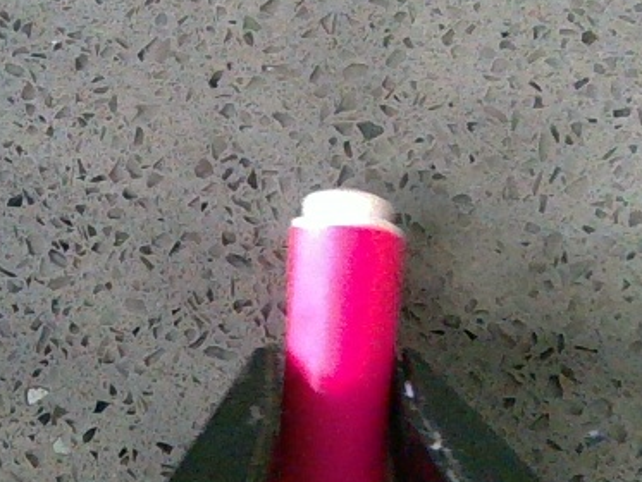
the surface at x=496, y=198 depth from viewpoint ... 107 mm
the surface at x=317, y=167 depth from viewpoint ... 108 mm
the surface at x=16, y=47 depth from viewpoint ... 112 mm
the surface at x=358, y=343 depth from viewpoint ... 91 mm
